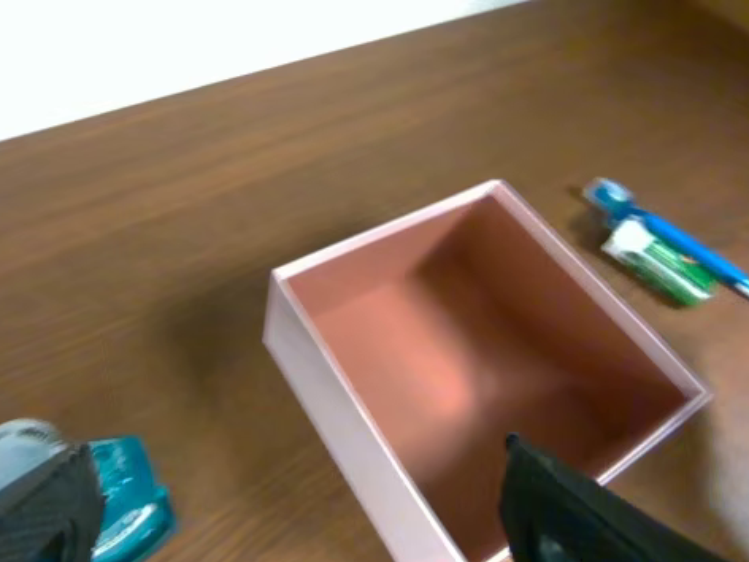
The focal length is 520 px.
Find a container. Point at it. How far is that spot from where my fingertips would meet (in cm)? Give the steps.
Where the fingertips would meet: pixel (299, 469), depth: about 9.5 cm
Container: pixel (453, 338), depth: about 41.0 cm
Ahead = object depth - fingertip depth = 41.0 - 9.5 = 31.5 cm
Right of the fingertips: about 11.9 cm
Down from the fingertips: about 0.8 cm
Distance = sqrt(ahead^2 + right^2 + down^2) = sqrt(31.5^2 + 11.9^2 + 0.8^2) = 33.7 cm
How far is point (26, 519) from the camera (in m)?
0.071
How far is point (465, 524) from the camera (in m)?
0.332
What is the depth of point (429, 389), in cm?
38.5
